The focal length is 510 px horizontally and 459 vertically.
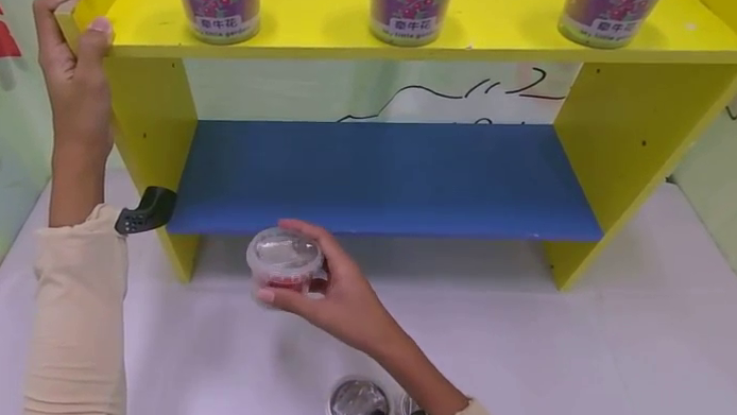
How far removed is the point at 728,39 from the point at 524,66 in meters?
0.261

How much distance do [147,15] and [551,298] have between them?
23.81 inches

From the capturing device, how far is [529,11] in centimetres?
39.5

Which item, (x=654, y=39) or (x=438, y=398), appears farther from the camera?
(x=438, y=398)

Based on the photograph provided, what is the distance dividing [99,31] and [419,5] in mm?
229

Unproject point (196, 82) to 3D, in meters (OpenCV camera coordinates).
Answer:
(-0.221, -0.178, 0.625)

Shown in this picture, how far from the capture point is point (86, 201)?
0.372 meters

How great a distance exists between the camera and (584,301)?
703 millimetres

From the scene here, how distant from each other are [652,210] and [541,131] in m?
0.255

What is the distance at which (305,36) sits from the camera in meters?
0.367

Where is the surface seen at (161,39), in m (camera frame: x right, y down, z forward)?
(-0.156, -0.140, 0.359)

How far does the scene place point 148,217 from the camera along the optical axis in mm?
391

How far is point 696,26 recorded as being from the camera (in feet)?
1.299

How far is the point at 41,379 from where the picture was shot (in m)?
0.348

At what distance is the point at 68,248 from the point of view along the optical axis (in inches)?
13.89

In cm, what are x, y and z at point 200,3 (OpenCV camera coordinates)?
(-11.4, -15.2, 32.2)

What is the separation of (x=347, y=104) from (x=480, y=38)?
1.165 ft

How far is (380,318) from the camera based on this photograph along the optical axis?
1.459 ft

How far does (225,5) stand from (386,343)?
12.39 inches
